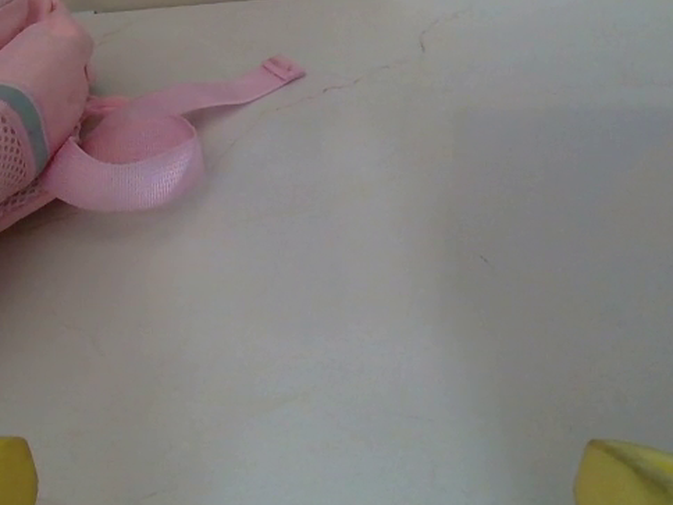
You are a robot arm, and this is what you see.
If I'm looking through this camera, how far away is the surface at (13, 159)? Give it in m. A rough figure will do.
That's 0.21 m.
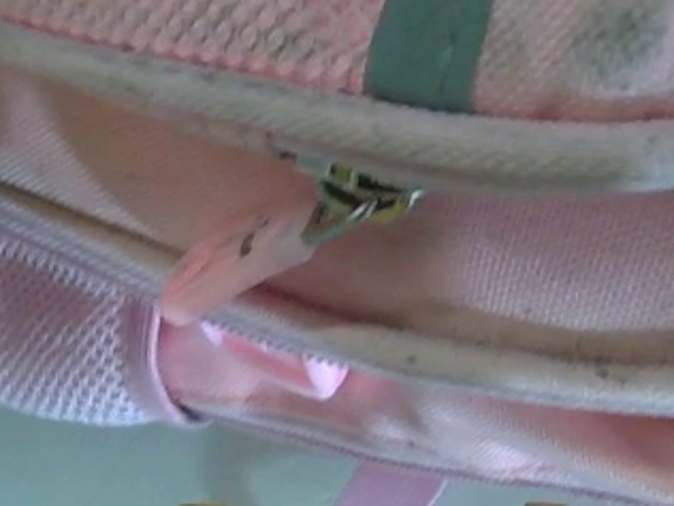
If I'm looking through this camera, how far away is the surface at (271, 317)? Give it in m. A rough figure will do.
That's 0.13 m.
